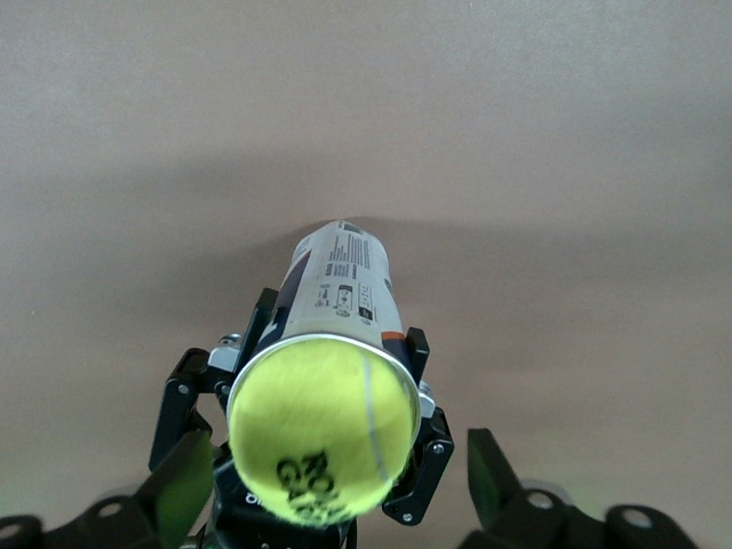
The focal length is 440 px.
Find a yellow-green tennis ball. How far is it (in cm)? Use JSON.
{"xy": [321, 414], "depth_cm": 15.6}
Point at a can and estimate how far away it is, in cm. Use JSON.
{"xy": [336, 294], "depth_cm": 19.5}
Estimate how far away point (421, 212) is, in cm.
34.4
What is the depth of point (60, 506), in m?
0.472
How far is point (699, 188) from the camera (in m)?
0.332
